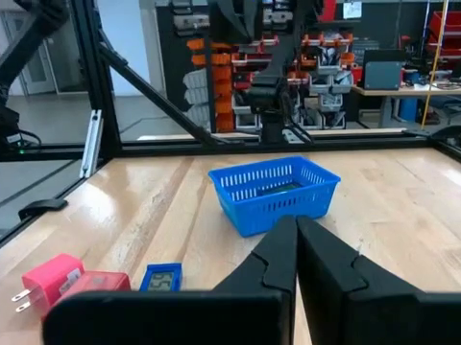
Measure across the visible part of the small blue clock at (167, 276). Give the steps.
Actual size ≈ 3.5 cm
Endpoints: (144, 276), (181, 276)
Size in pixels = 181 - 144 = 37 px
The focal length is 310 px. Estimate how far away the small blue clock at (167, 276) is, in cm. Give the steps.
Distance from the camera = focal length * actual size / size in pixels = 310 * 3.5 / 37 = 29.3 cm
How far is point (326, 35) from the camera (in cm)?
202.6
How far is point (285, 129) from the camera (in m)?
0.74
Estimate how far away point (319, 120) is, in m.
2.22
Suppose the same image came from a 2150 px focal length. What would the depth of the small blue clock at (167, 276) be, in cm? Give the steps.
Distance from the camera = focal length * actual size / size in pixels = 2150 * 3.5 / 37 = 203.4 cm
